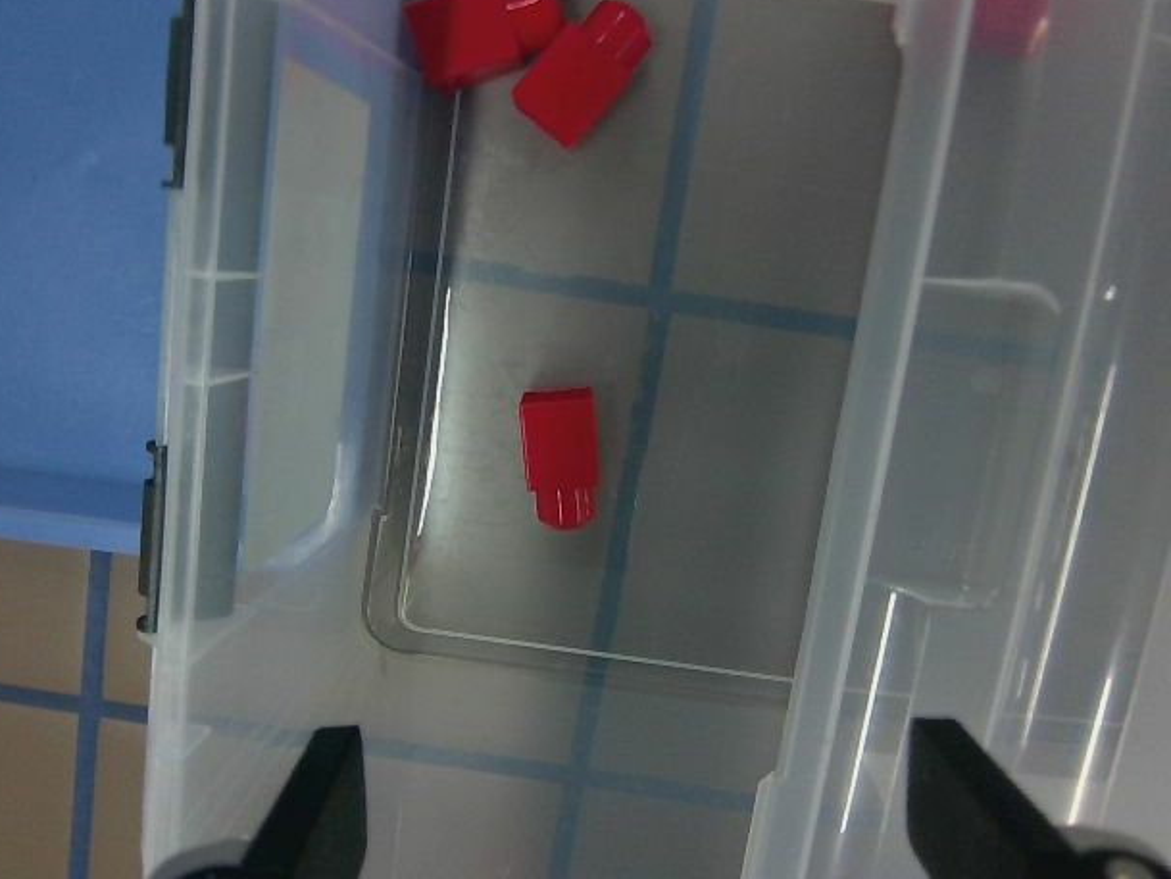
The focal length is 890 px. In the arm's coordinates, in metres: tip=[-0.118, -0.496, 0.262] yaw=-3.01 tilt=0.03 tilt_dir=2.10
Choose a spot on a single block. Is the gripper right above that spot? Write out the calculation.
Single block: pixel (560, 456)
Where the gripper would land: (587, 484)
Offset right in the image ≈ -0.011 m
Offset up in the image ≈ 0.013 m
Image right, in the arm's axes = (cos(yaw), sin(yaw)) = (cos(-3.01), sin(-3.01)) = (-0.991, -0.131)
Image up, in the arm's axes = (-sin(yaw), cos(yaw)) = (0.131, -0.991)
Move = offset right × image right + offset up × image up = -0.011 × (-0.991, -0.131) + 0.013 × (0.131, -0.991) = (0.013, -0.011) m
Target = tip + move = (-0.118, -0.496) + (0.013, -0.011) = (-0.105, -0.507) m
Distance to move = √(0.013² + (-0.011)²) = 0.017 m
Lined up (within 0.02 m)? 0.017 < 0.02, so yes
